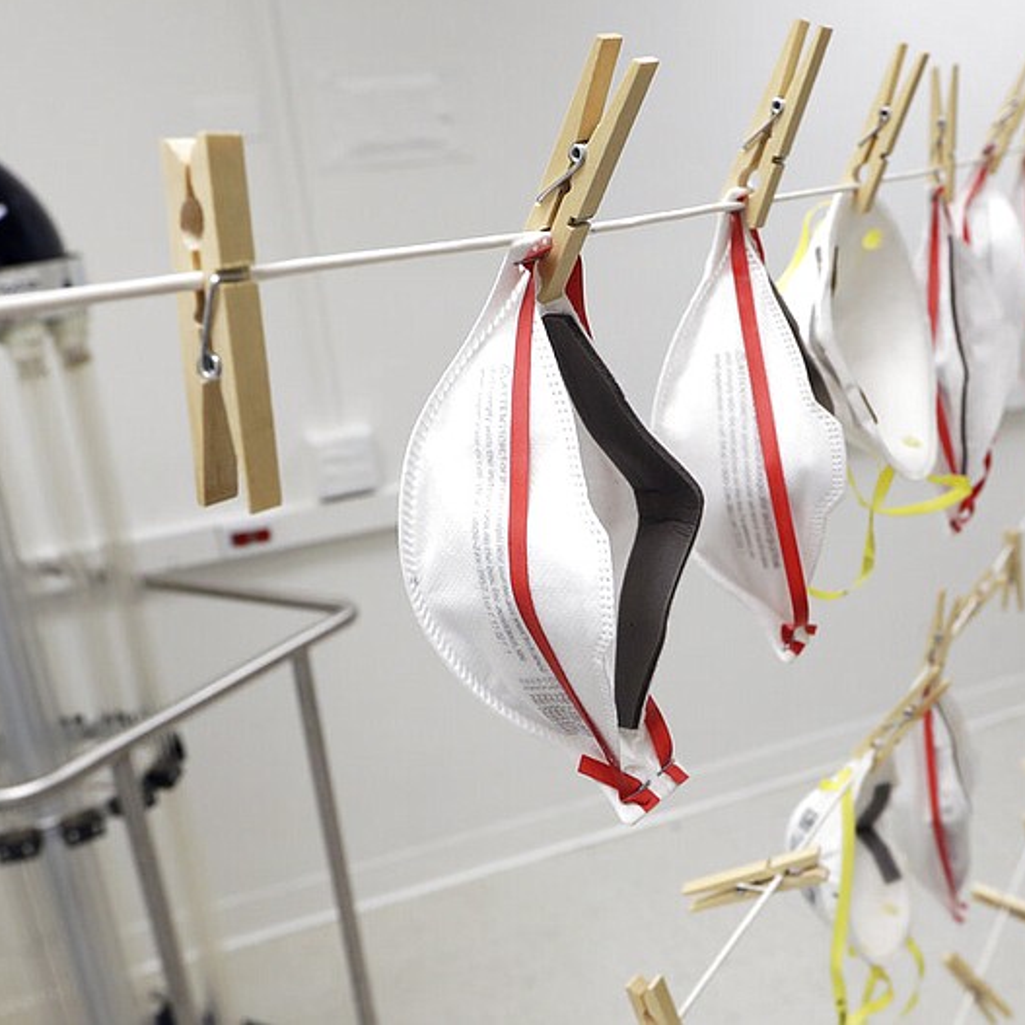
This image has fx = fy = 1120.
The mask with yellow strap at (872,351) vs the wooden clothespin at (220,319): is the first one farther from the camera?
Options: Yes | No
Yes
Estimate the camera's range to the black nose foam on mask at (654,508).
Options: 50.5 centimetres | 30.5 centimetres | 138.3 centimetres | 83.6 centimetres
30.5 centimetres
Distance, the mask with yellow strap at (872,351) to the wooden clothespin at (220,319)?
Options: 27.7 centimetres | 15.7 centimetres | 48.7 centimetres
27.7 centimetres
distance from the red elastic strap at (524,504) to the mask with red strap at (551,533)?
1.0 centimetres.
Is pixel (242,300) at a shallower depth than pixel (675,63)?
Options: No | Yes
Yes
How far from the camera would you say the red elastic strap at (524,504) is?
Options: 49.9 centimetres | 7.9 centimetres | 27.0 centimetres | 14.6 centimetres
27.0 centimetres
